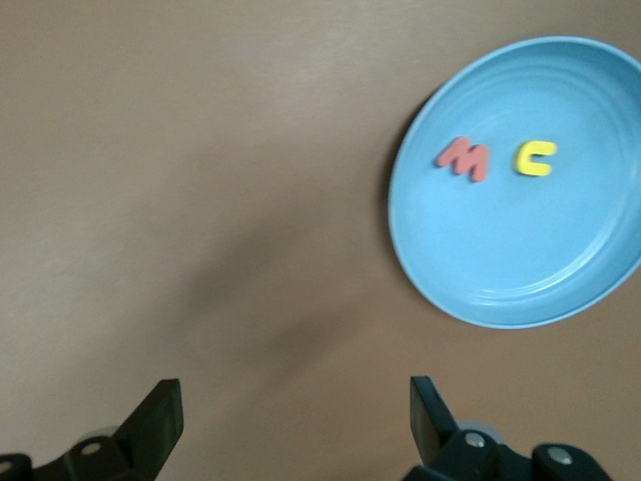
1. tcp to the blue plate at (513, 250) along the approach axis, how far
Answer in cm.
Still 13.2 cm.
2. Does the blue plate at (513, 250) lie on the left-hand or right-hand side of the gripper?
Hmm, right.
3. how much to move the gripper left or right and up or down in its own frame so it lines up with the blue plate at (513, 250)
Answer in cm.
Move 15.6 cm to the right and 3.9 cm up.
